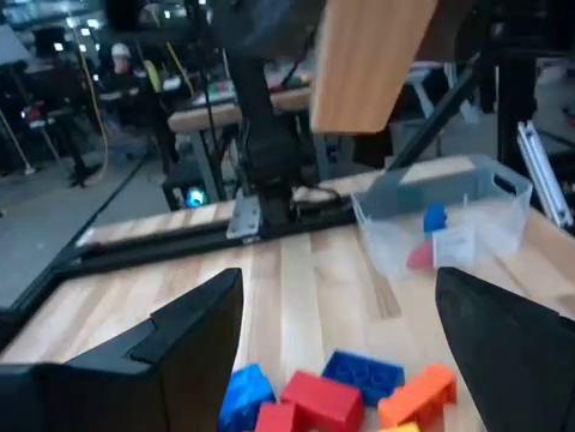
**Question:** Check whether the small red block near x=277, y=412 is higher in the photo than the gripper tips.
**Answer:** No

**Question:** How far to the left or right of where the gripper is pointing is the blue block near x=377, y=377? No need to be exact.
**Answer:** 2 inches to the right

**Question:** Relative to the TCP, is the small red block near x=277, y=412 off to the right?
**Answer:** No

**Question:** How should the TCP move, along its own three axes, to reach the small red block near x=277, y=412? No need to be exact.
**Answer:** 1 inch to the left; 7 inches down; 5 inches forward

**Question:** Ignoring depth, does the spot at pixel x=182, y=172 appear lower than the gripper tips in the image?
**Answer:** No

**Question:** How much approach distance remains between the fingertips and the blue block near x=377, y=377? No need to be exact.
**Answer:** Around 6 inches

